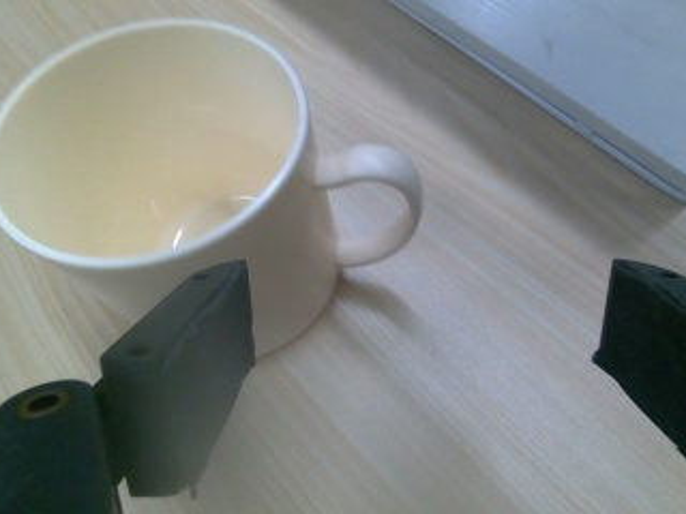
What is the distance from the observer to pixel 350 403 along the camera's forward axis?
0.177 metres

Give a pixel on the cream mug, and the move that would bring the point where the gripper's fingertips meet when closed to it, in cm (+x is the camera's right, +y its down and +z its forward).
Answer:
[146, 161], offset (-9.0, -4.1, 6.5)

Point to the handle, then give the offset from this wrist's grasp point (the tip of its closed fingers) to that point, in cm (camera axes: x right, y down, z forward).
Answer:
(382,198), offset (0.0, -3.4, 10.5)

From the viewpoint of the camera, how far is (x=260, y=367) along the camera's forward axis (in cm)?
18.7

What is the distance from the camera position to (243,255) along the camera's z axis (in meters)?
0.122

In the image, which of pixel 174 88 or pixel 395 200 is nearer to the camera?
pixel 174 88

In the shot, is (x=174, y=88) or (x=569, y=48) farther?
(x=569, y=48)

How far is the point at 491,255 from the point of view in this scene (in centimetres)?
19.8

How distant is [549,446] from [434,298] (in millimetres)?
70

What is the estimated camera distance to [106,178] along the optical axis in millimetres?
165

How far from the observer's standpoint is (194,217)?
0.212m

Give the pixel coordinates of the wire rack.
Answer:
[659,73]

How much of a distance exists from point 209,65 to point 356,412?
0.428 feet

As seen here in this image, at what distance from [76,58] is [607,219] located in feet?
0.683

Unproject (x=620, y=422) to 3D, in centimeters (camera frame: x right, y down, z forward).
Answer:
(10.4, 6.2, 16.4)

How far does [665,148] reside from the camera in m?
0.196

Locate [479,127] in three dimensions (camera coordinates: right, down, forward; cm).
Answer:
(6.9, -6.5, 22.9)

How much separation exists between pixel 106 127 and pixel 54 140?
0.057 ft

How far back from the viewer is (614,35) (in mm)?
228

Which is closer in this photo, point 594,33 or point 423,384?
point 423,384
